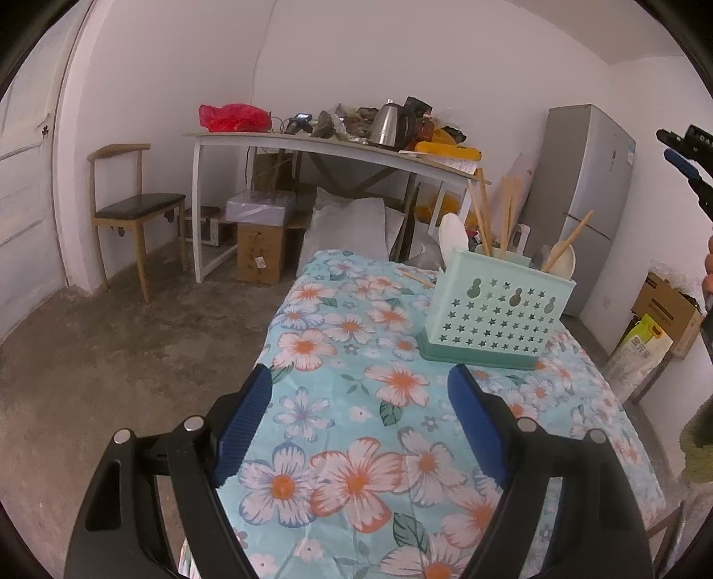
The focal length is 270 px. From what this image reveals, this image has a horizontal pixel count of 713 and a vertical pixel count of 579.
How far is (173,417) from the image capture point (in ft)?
2.00

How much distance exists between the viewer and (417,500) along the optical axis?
0.16m

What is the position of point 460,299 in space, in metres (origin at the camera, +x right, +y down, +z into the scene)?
(0.115, -0.001, 0.291)

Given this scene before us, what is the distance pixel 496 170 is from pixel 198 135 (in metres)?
2.10

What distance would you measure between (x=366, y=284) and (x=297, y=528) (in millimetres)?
364

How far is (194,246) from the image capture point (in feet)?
3.67

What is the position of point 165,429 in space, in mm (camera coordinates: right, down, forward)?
(-537, 364, 571)

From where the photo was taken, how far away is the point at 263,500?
0.465 feet

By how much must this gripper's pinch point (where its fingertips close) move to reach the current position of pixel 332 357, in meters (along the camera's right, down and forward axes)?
(-0.024, 0.024, 0.146)

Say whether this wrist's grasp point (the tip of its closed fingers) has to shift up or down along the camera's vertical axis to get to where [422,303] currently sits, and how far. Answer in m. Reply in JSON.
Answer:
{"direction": "up", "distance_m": 0.029}

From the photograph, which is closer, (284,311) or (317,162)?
(284,311)

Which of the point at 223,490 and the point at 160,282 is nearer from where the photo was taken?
the point at 223,490

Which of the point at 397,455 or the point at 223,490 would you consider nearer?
the point at 223,490

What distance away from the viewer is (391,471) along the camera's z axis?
0.588 ft

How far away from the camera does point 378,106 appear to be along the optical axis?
1.73 m

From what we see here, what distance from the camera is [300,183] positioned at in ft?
6.12

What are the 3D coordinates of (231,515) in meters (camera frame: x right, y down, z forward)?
(-0.084, 0.144, 0.126)

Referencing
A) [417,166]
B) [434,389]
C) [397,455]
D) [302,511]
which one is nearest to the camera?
[302,511]

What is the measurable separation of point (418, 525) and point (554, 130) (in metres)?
2.49

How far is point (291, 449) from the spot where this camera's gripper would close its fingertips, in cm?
10.9

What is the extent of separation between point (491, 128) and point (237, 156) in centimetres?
205.8

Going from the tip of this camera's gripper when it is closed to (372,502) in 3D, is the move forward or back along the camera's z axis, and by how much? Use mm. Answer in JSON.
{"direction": "forward", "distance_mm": 23}

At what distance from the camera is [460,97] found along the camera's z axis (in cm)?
159.1

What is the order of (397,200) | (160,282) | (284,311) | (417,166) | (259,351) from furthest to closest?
(397,200) → (160,282) → (259,351) → (417,166) → (284,311)

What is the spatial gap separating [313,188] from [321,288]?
1.71 meters

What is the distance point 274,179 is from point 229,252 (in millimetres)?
547

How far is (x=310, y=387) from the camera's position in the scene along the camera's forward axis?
23.8 cm
